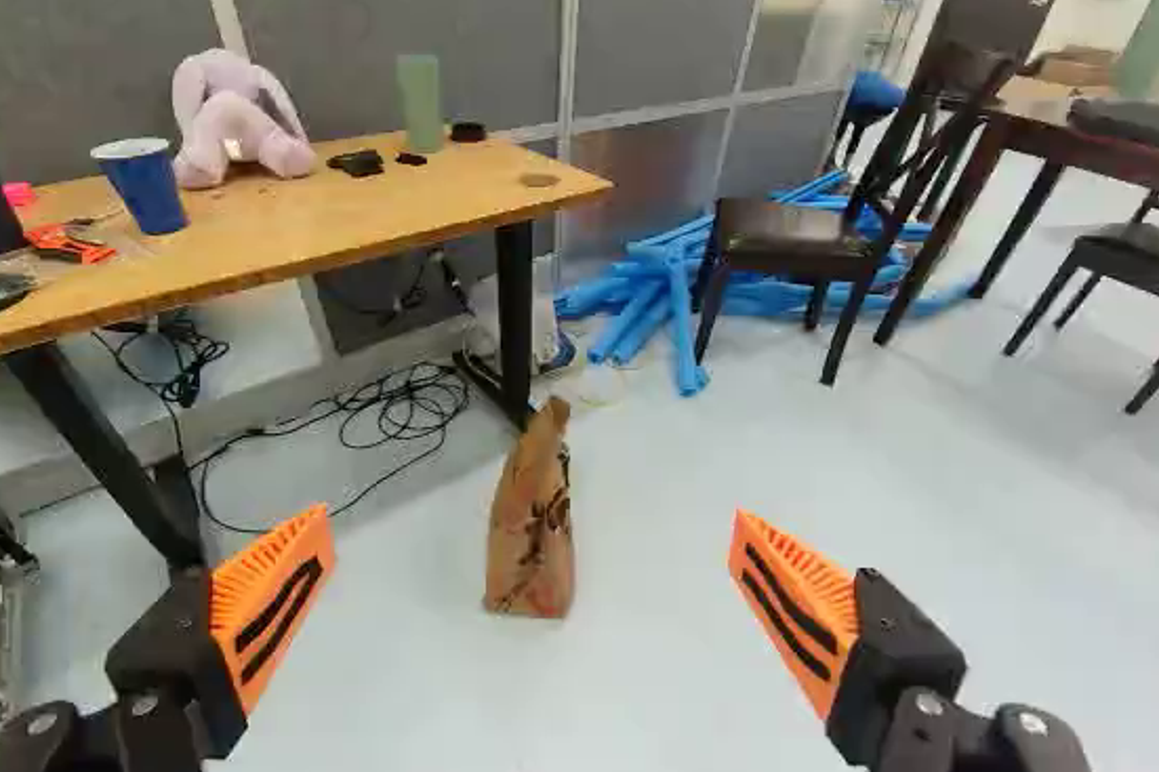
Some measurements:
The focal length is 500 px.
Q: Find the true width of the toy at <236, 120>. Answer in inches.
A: 9 inches
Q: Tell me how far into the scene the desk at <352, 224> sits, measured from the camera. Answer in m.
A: 0.78 metres
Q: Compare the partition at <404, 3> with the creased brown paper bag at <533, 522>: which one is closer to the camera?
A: the creased brown paper bag
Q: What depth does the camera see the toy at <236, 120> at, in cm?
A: 89 centimetres
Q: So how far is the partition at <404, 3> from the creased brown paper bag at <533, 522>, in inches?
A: 46 inches
